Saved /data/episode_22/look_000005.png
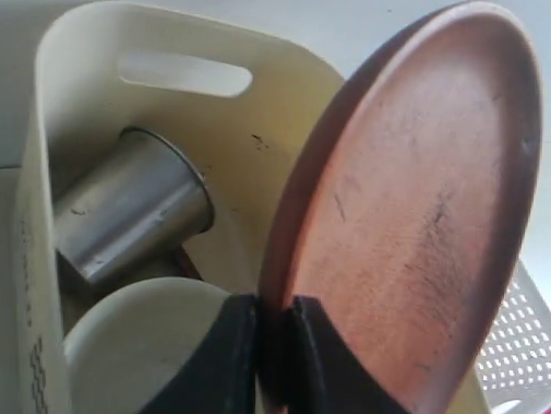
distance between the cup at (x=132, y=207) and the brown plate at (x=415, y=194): 170 millimetres
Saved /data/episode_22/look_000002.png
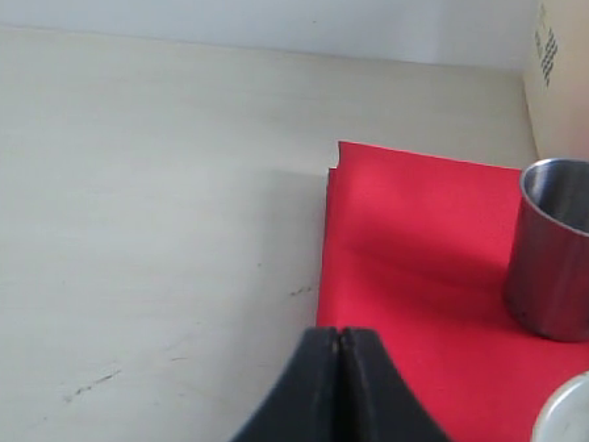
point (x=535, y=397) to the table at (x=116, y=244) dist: 261 millimetres
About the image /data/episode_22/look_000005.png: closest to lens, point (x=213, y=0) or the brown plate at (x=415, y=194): the brown plate at (x=415, y=194)
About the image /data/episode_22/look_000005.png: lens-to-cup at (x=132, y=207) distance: 286 millimetres
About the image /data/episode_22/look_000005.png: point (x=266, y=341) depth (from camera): 100 millimetres
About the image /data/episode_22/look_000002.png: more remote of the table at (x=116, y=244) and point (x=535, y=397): the table at (x=116, y=244)
